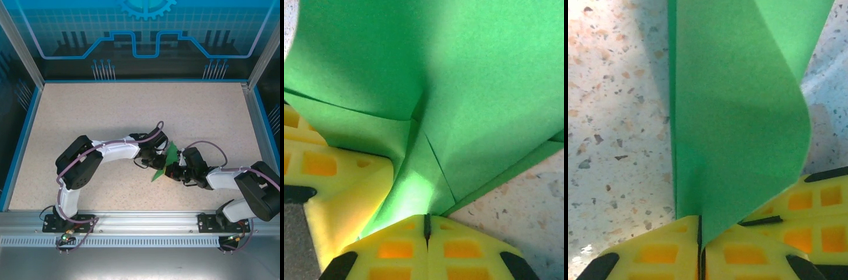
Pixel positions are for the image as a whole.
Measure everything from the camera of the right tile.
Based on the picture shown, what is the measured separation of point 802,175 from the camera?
0.122 meters

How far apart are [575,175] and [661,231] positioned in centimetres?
3.5

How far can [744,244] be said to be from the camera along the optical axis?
70mm

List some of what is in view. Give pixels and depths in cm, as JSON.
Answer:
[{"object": "paper", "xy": [736, 102], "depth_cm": 6.1}]

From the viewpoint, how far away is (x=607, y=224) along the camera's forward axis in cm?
8.9

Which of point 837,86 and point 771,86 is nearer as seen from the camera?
point 771,86

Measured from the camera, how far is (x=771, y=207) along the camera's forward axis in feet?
0.348

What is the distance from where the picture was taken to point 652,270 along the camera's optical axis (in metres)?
0.057

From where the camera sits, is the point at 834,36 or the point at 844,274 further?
the point at 834,36

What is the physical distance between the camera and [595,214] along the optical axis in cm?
8.6

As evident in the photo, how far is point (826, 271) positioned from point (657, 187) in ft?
0.205

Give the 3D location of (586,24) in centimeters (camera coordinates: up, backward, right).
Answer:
(3.6, -7.2, -3.7)

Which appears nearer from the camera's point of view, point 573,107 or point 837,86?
point 573,107

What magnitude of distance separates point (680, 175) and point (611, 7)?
2.38 inches

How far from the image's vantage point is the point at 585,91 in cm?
7.6

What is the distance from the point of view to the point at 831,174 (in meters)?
0.105

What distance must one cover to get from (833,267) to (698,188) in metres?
0.047

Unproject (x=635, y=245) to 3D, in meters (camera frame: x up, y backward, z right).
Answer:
(-0.030, -0.067, -0.020)
